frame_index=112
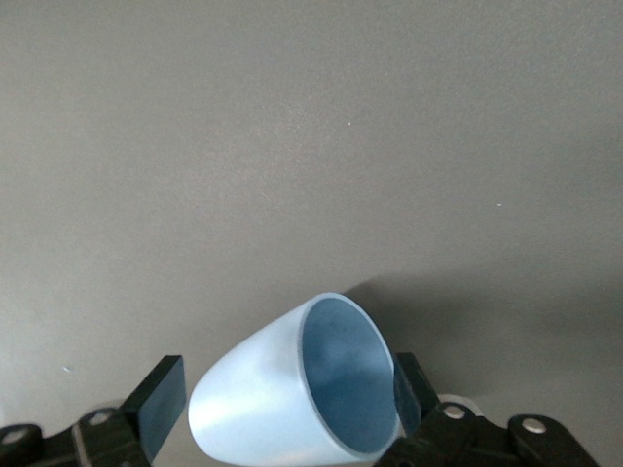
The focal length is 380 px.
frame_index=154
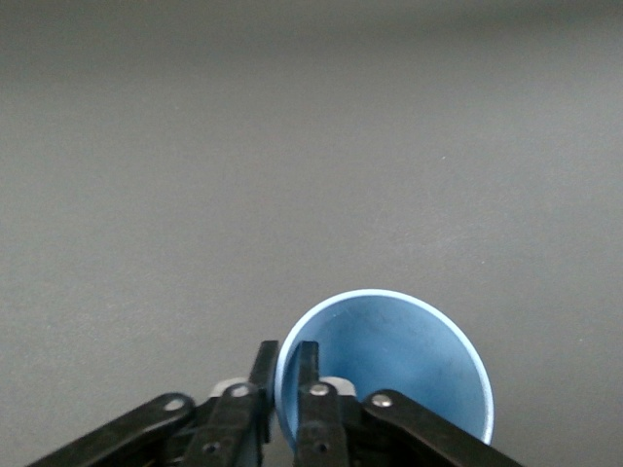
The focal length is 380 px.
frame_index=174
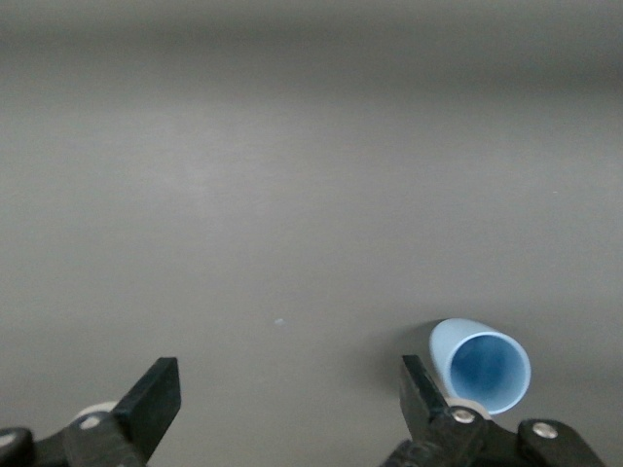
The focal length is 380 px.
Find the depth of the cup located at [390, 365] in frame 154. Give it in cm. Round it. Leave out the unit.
19

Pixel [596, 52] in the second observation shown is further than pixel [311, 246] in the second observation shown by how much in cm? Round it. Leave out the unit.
10

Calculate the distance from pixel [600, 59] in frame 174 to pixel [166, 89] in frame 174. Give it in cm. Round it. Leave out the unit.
51

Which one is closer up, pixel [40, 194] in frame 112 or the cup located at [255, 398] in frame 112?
cup located at [255, 398] in frame 112

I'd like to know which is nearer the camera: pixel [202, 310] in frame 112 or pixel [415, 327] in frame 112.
pixel [415, 327] in frame 112

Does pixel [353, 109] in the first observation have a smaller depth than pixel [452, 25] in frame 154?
yes

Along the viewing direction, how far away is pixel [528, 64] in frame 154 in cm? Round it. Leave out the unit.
34

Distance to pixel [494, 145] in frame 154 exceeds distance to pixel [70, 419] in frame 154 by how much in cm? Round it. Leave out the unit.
10

